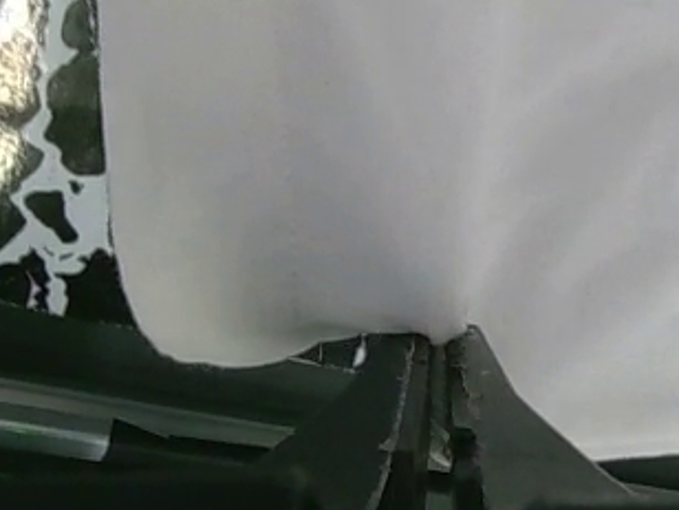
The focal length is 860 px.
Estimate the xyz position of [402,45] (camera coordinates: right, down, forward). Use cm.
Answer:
(1.5, -5.0, 20.5)

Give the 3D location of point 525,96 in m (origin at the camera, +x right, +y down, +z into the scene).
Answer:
(0.048, -0.041, 0.217)

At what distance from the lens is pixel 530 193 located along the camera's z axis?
22.6 centimetres

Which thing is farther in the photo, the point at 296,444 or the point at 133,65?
the point at 133,65

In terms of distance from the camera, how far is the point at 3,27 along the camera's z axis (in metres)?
0.220

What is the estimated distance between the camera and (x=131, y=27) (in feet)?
0.665

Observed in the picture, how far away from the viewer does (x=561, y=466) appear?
0.270ft

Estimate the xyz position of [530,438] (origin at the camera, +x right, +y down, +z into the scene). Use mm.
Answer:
(20, 19, 88)

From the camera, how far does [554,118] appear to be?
0.221 metres

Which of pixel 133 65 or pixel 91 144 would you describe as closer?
pixel 133 65

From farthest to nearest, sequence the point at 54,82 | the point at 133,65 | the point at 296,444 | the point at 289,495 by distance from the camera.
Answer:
the point at 54,82 → the point at 133,65 → the point at 296,444 → the point at 289,495

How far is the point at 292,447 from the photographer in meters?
0.088

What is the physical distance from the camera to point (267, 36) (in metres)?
0.203

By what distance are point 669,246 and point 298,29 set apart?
0.400 feet

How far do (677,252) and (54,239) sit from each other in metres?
0.177

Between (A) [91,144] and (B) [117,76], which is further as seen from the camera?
(A) [91,144]

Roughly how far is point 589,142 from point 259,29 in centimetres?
9.2

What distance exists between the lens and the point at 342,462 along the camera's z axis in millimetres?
82

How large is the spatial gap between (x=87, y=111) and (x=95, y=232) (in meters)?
0.036

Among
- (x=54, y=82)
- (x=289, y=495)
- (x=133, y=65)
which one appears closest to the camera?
(x=289, y=495)

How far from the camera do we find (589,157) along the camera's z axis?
227mm

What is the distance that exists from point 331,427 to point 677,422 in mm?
202

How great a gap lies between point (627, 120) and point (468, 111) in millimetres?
47
